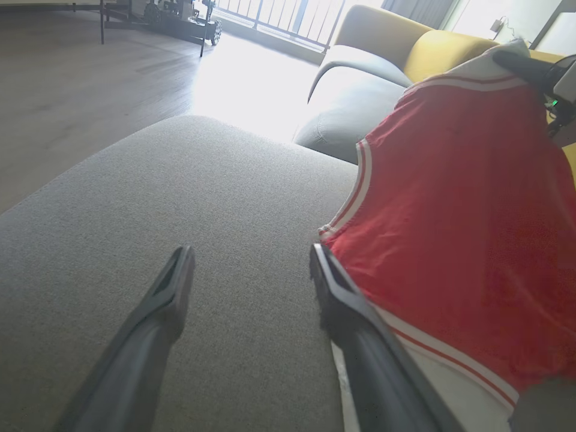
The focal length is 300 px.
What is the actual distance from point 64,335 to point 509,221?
0.352 m

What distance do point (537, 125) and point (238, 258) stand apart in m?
0.275

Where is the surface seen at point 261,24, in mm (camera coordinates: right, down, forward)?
(-276, -2010, 2996)

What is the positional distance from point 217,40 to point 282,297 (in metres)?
2.704

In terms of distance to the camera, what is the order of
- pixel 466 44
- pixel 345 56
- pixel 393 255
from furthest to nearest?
pixel 345 56 → pixel 466 44 → pixel 393 255

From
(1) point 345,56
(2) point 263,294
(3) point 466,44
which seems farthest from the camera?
(1) point 345,56

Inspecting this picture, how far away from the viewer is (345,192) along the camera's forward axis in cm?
38.9

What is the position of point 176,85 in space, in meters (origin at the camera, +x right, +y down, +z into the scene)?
(-0.584, -0.689, 1.465)

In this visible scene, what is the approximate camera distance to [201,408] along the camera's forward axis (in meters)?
0.167

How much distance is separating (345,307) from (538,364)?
0.256 metres

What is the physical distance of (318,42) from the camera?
307.4cm

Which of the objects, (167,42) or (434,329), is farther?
(167,42)

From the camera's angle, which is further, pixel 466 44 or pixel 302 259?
pixel 466 44

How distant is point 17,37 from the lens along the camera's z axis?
131.3 centimetres

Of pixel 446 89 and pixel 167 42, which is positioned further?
pixel 167 42

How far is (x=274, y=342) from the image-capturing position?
20.5cm

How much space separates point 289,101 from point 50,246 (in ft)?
5.825

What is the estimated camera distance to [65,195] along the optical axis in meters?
0.249

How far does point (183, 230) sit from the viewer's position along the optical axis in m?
0.249

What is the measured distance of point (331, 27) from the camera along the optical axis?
2.999 meters

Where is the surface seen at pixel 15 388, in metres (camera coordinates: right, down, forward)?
(-0.154, 0.099, 0.144)

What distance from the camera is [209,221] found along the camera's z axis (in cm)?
26.6
